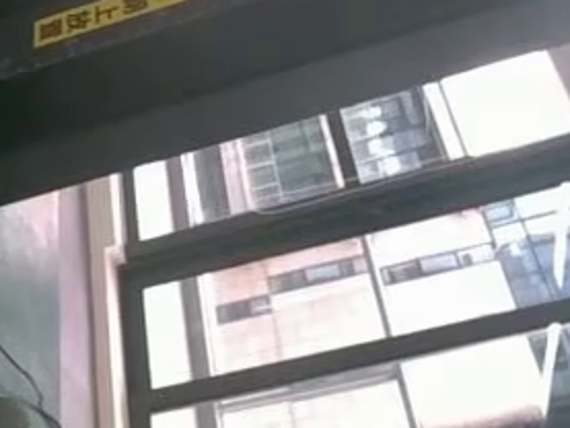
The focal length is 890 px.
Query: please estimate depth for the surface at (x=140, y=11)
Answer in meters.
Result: around 0.454 m
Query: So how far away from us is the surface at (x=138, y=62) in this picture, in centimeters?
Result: around 43.5 cm
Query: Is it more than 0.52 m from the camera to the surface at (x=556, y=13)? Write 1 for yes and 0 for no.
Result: 0
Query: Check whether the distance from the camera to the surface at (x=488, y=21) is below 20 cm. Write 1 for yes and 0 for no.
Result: 0
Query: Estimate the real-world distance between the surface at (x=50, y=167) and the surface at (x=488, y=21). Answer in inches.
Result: around 8.4 in
